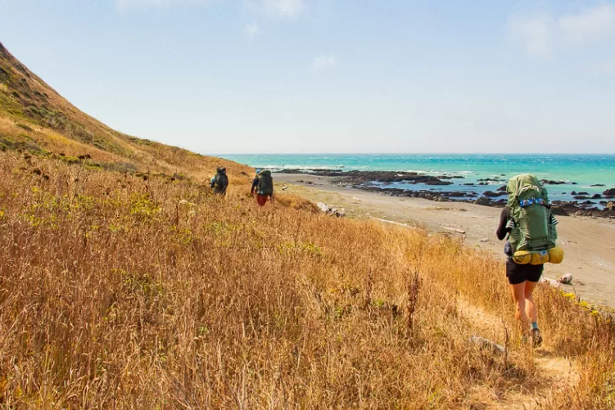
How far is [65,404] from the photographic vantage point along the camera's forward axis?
7.42 ft

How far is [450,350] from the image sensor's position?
12.6 feet

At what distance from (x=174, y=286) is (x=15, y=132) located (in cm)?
2162

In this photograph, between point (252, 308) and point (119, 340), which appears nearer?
point (119, 340)

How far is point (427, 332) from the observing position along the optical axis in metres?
4.19

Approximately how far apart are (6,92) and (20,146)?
716 inches

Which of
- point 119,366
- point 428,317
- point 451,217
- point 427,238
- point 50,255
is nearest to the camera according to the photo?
point 119,366

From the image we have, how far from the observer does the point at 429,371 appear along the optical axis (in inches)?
137

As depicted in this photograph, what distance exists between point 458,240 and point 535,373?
304 inches

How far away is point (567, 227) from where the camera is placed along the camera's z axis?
2112 cm

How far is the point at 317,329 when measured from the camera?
3.58 m

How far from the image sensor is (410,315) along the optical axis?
424cm

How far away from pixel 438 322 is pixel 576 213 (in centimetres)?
2819

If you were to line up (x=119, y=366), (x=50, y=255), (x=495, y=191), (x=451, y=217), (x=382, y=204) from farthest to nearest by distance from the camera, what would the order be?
(x=495, y=191)
(x=382, y=204)
(x=451, y=217)
(x=50, y=255)
(x=119, y=366)

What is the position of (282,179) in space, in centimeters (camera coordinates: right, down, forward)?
(-345, -363, 5752)

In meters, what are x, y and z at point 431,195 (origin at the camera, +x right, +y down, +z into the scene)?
(11.45, -0.92, 37.34)

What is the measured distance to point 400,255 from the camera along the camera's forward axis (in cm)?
778

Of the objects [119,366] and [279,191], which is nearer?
[119,366]

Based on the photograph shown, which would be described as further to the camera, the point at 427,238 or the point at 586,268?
the point at 586,268

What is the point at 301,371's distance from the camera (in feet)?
9.91

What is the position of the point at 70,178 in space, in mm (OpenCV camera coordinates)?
(-5044, -561, 8646)

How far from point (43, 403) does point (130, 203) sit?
5.50 meters

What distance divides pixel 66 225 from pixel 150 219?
149 centimetres
